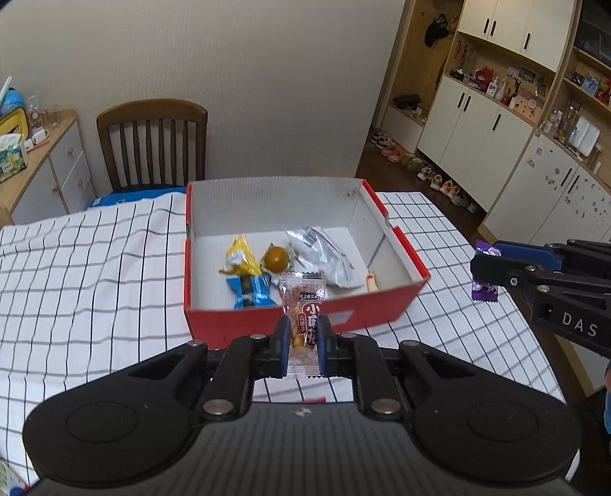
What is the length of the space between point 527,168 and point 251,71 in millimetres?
1833

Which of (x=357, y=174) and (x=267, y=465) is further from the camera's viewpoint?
(x=357, y=174)

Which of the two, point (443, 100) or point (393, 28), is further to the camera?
point (443, 100)

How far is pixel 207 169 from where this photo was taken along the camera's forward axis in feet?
3.754

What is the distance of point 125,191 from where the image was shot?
992 millimetres

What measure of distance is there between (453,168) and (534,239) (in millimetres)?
936

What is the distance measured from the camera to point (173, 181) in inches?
40.92

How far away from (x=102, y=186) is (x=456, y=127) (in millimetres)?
2480

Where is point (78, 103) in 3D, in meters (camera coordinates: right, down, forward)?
(-0.823, -0.555, 0.695)

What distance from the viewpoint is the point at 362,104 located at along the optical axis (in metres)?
1.157

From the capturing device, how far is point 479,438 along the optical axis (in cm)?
4.2

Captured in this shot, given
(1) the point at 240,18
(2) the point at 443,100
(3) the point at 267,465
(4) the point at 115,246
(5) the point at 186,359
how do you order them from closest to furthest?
1. (3) the point at 267,465
2. (5) the point at 186,359
3. (4) the point at 115,246
4. (1) the point at 240,18
5. (2) the point at 443,100

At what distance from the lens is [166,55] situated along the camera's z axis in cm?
73.0

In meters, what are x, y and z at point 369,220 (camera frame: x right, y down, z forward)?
(0.106, -0.053, 0.443)

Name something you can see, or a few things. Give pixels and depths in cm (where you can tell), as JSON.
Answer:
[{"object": "yellow packet", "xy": [241, 261], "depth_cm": 38.7}, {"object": "silver bag", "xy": [325, 259], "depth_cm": 42.5}, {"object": "round brown sweet", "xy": [276, 257], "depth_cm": 40.3}, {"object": "wooden chair", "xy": [153, 141], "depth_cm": 93.8}, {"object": "blue packet", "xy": [250, 292], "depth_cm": 35.1}, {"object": "clear orange-print snack packet", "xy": [304, 316]}]

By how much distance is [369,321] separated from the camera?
0.364m

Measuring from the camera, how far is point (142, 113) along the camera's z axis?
2.695 feet

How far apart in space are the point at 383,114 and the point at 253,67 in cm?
234.5
